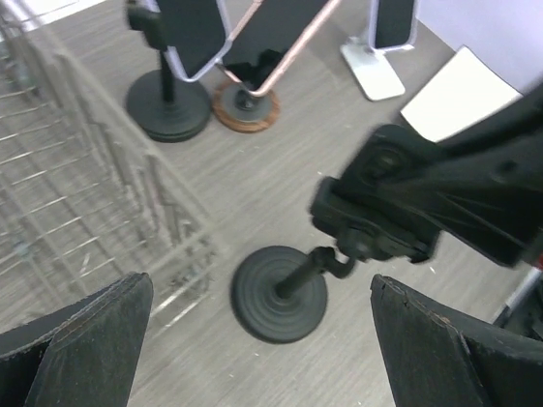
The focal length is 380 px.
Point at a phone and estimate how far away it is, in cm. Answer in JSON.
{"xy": [197, 31], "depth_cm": 35.2}
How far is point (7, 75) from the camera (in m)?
0.48
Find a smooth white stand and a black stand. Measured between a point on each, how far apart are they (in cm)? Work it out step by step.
Smooth white stand: at (375, 72), depth ≈ 58.8 cm
Black stand: at (172, 118), depth ≈ 48.3 cm
Difference across the image ≈ 30.6 cm
Depth difference = 58.8 − 48.3 = 10.5 cm
Total distance = √(difference across the image² + depth difference²) = √(30.6² + 10.5²) = 32.4 cm
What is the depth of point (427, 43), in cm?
64.5
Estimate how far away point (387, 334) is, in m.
0.13
